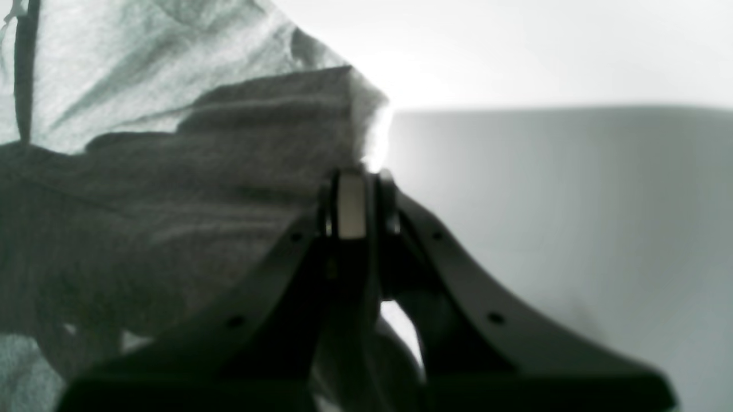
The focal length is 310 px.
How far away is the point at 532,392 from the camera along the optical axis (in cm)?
4.0

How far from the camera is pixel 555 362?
0.05m

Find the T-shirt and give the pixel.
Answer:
[172,172]

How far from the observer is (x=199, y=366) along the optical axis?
0.05 meters

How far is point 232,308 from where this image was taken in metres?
0.06
